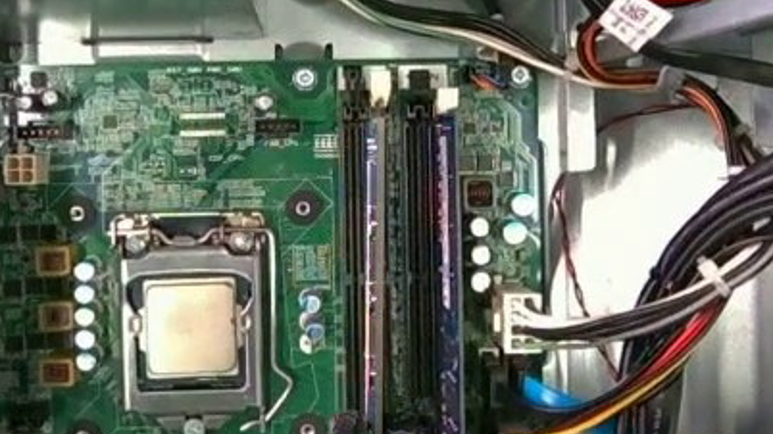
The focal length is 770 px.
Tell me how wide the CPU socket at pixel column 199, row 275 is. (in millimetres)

Just about 45mm.

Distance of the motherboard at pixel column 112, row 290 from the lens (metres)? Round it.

0.25m from the camera.

